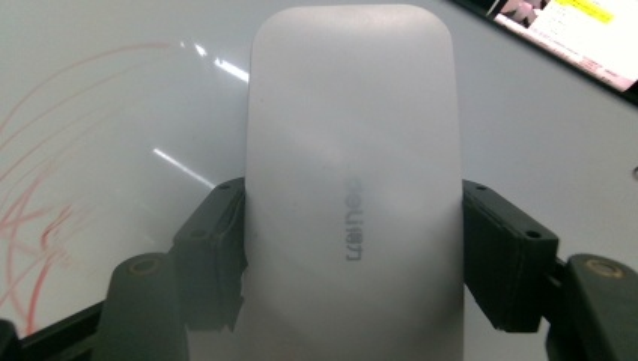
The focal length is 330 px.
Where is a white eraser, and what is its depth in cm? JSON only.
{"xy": [352, 282], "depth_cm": 8.3}
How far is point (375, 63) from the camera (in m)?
0.09
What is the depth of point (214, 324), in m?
0.07
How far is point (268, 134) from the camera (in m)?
0.09
